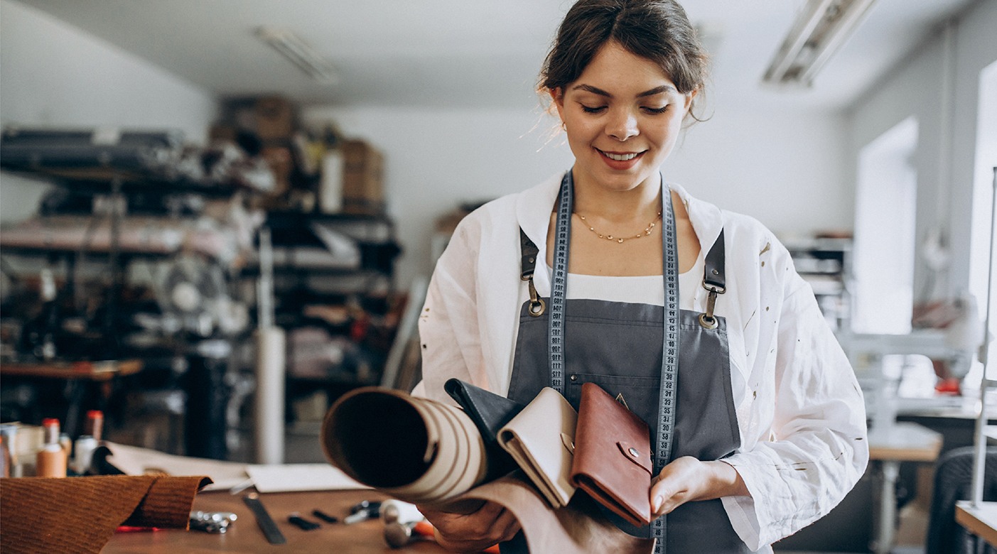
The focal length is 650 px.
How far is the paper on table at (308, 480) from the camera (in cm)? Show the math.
Opposite edges: (258, 490), (372, 488)
Physical size ~ 27.3 cm
Size in pixels = sqrt((372 - 258)**2 + (490 - 488)**2) = 114 px
Depth = focal length * physical size / size in pixels = 650 * 27.3 / 114 = 155.7 cm
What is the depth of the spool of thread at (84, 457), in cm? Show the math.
Opposite edges: (90, 435), (76, 473)
Physical size ~ 9.2 cm
Size in pixels = sqrt((90 - 76)**2 + (473 - 435)**2) = 40 px
Depth = focal length * physical size / size in pixels = 650 * 9.2 / 40 = 149.5 cm
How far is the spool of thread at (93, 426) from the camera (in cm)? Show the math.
Opposite edges: (99, 410), (95, 439)
Physical size ~ 7.3 cm
Size in pixels = sqrt((99 - 95)**2 + (439 - 410)**2) = 29 px
Depth = focal length * physical size / size in pixels = 650 * 7.3 / 29 = 163.6 cm
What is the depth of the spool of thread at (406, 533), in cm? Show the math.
Opposite edges: (384, 535), (434, 532)
Physical size ~ 9.1 cm
Size in pixels = sqrt((434 - 384)**2 + (535 - 532)**2) = 50 px
Depth = focal length * physical size / size in pixels = 650 * 9.1 / 50 = 118.3 cm
